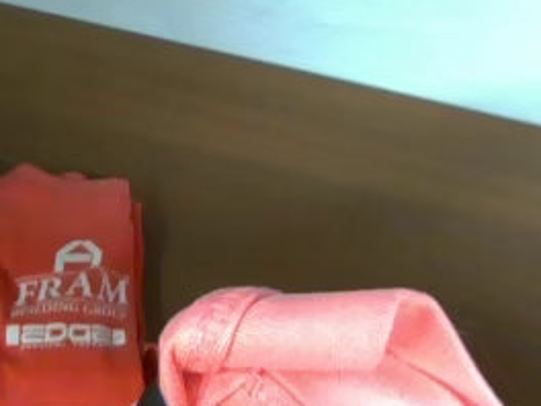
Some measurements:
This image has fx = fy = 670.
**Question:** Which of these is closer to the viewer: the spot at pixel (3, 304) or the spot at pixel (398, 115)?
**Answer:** spot at pixel (3, 304)

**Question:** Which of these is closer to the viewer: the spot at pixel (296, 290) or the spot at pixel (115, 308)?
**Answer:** spot at pixel (115, 308)

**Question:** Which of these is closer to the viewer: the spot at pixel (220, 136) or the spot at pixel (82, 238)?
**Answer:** spot at pixel (82, 238)

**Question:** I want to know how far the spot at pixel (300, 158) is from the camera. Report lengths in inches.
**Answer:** 27.4

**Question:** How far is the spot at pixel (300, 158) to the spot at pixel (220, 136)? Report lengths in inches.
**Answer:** 3.4

